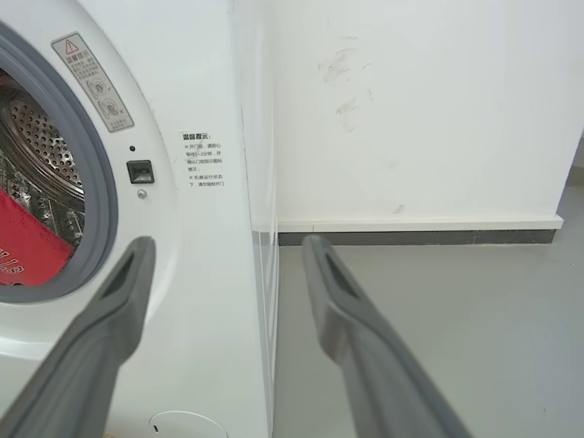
the surface at (544, 291) distance to camera: 905 mm.
lens-to-surface at (155, 53) distance: 260 mm.
the surface at (202, 272) distance from viewpoint: 362 mm.
farthest of the surface at (534, 341) and the surface at (175, 58): The surface at (534, 341).
the surface at (140, 293) distance from lens: 86 mm.
